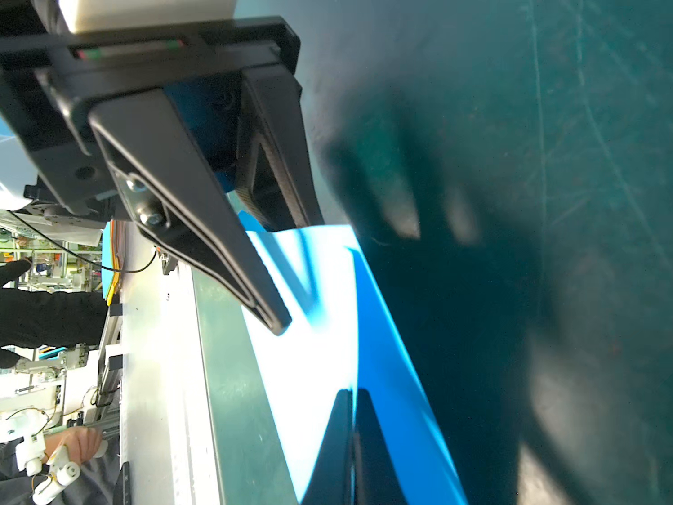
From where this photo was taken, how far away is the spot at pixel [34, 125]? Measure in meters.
approximately 0.105 m
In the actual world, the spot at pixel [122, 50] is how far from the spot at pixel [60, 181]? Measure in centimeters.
approximately 5.7 cm
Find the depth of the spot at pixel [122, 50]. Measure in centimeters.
approximately 10.3 cm
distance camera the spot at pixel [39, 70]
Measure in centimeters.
approximately 9.5 cm
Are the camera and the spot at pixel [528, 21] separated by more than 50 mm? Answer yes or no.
yes
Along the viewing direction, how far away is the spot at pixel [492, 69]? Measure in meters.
approximately 0.104 m
